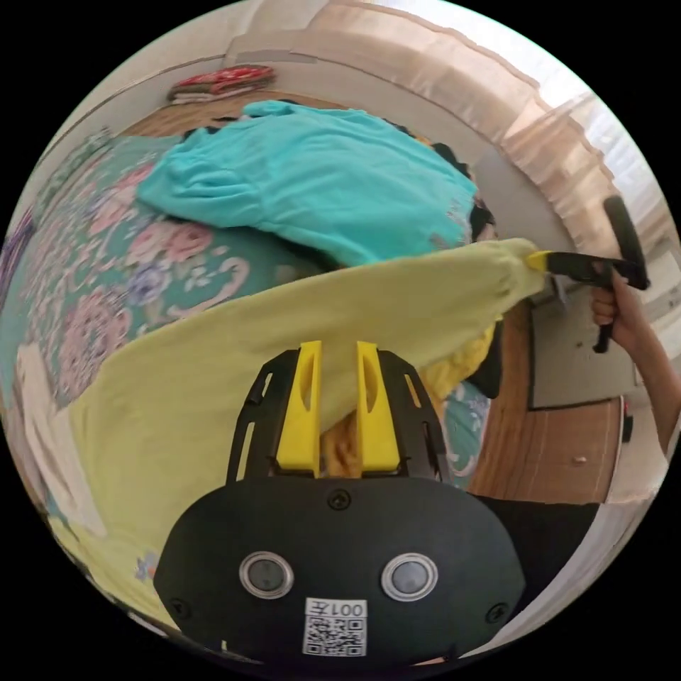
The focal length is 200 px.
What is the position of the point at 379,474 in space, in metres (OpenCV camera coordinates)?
(0.013, 0.044, 0.061)

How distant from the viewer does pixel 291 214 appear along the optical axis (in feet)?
0.742

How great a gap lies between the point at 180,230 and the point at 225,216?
10.1 cm

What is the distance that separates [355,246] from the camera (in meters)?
0.227

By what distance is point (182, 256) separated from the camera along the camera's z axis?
0.235 metres

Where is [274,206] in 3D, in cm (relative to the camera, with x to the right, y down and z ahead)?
(-9.6, -19.4, 22.6)

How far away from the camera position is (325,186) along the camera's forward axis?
22.7 cm

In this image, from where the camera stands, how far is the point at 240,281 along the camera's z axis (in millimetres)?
261

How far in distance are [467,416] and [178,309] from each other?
519 millimetres

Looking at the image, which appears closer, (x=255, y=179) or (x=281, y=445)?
(x=281, y=445)

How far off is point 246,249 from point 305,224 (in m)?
0.114

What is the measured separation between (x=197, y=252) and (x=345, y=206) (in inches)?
9.38

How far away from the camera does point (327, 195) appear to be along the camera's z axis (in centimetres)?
22.6

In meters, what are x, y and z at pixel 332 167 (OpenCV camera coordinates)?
(-0.018, -0.272, 0.229)

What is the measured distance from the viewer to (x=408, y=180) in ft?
0.842

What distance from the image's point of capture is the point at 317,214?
222mm

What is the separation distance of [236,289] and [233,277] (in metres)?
0.022

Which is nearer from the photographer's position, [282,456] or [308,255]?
[282,456]

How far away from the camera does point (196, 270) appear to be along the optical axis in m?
0.240

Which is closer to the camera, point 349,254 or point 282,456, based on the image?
point 282,456

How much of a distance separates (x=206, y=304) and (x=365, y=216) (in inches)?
9.84
